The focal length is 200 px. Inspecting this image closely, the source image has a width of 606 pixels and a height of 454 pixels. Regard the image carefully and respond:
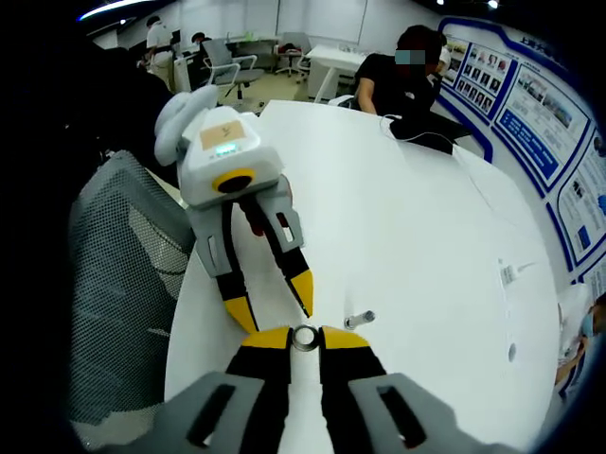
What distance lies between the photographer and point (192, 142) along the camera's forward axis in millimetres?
93

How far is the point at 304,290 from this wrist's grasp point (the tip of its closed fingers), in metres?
0.05

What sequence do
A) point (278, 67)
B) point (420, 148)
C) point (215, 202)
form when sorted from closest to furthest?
point (215, 202)
point (420, 148)
point (278, 67)

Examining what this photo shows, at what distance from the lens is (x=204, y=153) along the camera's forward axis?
92mm

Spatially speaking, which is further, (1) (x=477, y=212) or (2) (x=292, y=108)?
(2) (x=292, y=108)

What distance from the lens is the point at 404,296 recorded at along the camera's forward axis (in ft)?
0.78

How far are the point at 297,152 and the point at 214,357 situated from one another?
36.5 cm

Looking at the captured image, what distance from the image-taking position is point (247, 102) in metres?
2.05

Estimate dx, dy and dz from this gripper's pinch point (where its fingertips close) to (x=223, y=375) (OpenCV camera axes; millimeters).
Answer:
(-32, -14, -74)

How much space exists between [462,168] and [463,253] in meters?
0.34

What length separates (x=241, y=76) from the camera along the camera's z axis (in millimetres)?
1463

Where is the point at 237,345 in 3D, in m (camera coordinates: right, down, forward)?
(-0.077, 0.125, 0.188)

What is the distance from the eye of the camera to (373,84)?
2.257ft

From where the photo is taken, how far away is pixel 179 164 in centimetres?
11.5

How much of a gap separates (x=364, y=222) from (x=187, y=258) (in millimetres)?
274

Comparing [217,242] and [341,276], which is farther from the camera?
[341,276]

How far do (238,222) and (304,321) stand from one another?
0.16 meters

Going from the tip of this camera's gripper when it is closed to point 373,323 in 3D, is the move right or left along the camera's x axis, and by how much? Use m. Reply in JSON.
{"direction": "right", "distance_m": 0.078}

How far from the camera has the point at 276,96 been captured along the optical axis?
226.3cm

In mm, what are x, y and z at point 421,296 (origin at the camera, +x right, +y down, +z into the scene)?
(162, 88, 238)

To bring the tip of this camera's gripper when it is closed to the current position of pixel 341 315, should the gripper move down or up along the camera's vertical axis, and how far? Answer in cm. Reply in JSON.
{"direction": "down", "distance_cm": 3.4}

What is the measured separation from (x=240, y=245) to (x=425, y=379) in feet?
1.02

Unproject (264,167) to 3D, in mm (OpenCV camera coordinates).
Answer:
(-25, -40, 116)

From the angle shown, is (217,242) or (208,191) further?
(217,242)

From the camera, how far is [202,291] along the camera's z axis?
0.21 metres

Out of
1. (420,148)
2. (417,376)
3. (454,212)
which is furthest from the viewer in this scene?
(420,148)

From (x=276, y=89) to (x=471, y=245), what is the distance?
317.6 centimetres
